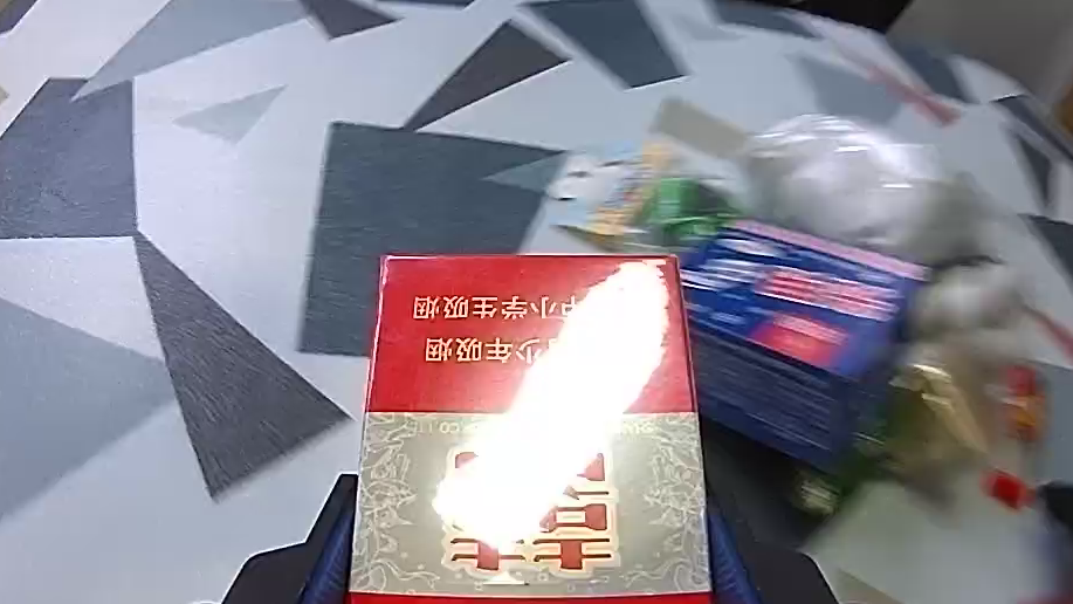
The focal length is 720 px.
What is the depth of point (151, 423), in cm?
21.8
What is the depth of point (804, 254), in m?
0.253
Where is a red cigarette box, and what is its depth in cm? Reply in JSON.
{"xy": [532, 576], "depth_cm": 10.0}
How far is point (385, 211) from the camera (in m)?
0.309
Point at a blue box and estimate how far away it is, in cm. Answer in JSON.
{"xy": [799, 322], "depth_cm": 21.8}
